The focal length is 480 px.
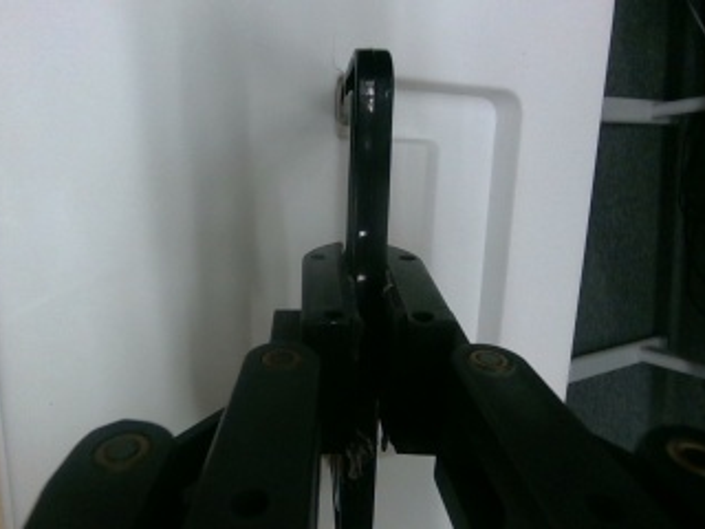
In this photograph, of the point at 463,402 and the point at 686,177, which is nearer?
the point at 463,402

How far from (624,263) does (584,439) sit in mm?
1676

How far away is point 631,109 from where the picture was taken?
4.591 feet

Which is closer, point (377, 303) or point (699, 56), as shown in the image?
point (377, 303)

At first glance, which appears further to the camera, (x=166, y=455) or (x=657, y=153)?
(x=657, y=153)

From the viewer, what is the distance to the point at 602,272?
4.863 ft

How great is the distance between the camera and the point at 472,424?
6.7cm

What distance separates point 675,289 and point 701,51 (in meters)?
0.747

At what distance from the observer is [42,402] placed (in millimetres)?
165

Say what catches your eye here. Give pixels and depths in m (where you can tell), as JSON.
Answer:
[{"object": "thin black handle", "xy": [369, 142], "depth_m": 0.088}, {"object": "lid", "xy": [128, 199]}]

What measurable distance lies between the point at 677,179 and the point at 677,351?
59.3cm

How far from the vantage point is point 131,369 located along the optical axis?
174 millimetres

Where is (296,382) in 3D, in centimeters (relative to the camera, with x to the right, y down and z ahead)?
(-0.8, 1.7, 6.9)

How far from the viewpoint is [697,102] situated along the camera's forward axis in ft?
4.412

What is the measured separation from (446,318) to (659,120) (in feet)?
5.555

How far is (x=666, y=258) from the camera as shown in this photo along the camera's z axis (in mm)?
1642

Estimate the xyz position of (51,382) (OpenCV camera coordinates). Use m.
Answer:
(-0.110, 0.043, 0.165)

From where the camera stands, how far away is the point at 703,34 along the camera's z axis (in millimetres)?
1525
